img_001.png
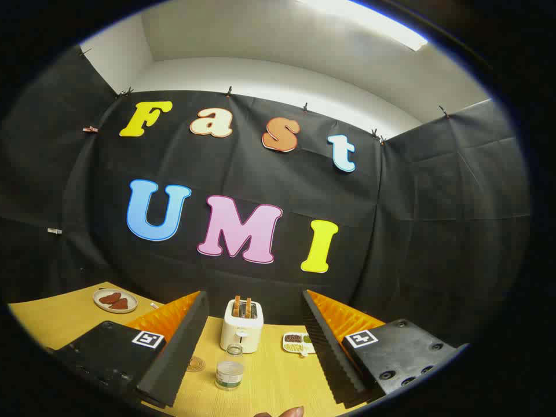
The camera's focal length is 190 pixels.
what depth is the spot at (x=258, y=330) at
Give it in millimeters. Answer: 428 millimeters.
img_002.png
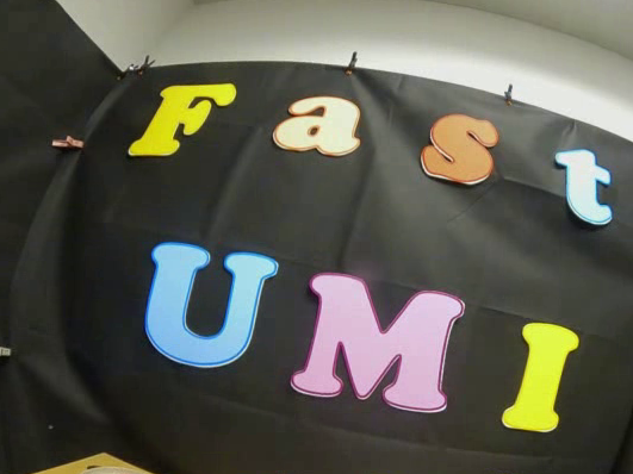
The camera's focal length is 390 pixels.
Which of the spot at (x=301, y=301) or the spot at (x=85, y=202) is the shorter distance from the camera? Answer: The spot at (x=301, y=301).
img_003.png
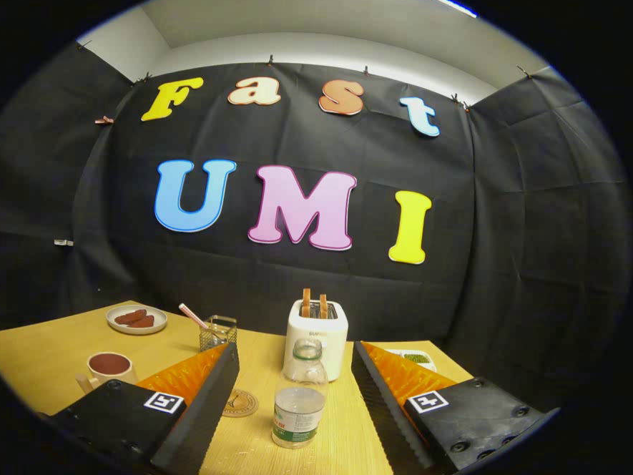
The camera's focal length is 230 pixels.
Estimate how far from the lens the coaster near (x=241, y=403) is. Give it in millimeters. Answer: 259 millimeters.
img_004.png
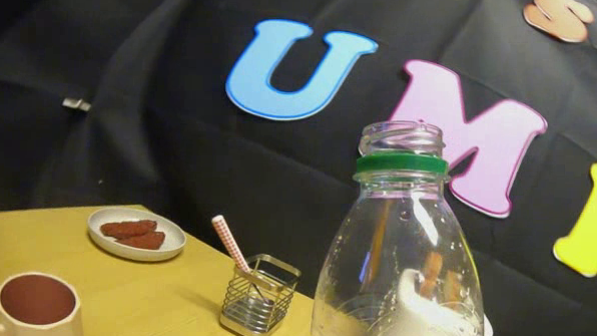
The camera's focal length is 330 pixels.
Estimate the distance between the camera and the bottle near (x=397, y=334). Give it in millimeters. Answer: 78 millimeters.
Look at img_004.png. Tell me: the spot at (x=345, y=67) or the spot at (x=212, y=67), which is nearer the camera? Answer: The spot at (x=345, y=67).
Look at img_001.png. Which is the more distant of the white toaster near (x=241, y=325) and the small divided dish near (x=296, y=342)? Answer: The small divided dish.
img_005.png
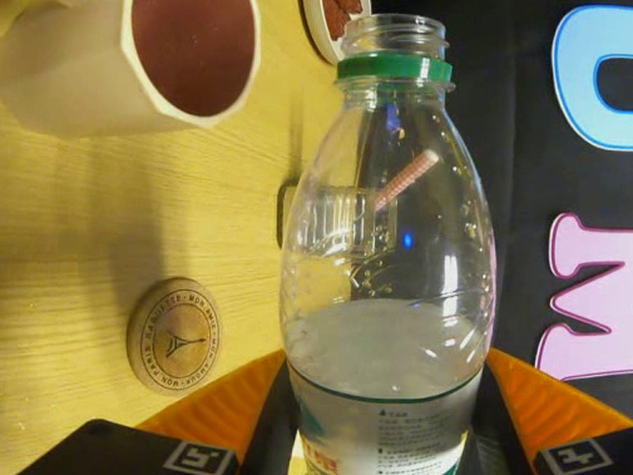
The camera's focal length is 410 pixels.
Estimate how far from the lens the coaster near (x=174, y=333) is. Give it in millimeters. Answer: 246 millimeters.
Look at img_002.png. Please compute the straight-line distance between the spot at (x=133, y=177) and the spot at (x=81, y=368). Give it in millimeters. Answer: 620 millimeters.
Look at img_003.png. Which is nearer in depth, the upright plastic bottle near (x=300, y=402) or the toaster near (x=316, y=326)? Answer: The upright plastic bottle.
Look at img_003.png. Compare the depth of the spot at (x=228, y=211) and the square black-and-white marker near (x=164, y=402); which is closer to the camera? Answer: The square black-and-white marker near (x=164, y=402).
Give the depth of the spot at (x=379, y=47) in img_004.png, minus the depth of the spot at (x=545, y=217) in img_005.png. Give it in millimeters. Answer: 154 millimeters.
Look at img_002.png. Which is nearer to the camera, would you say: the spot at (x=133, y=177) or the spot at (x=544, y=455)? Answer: The spot at (x=544, y=455).
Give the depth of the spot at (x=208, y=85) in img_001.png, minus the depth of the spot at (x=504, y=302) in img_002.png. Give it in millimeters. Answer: 251 millimeters.
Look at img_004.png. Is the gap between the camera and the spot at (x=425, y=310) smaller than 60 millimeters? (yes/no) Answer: No.
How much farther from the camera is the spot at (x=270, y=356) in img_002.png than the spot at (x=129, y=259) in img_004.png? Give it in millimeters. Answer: 293 millimeters.
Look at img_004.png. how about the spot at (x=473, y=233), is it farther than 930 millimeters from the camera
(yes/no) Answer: No.
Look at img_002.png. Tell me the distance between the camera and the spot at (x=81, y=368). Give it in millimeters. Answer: 876 millimeters.
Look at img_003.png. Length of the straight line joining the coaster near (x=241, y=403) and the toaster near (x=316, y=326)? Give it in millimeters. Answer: 206 millimeters.
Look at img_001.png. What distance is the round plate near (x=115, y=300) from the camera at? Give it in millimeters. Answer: 455 millimeters.
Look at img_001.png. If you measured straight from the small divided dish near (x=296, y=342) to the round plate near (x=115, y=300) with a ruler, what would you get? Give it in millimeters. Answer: 733 millimeters.
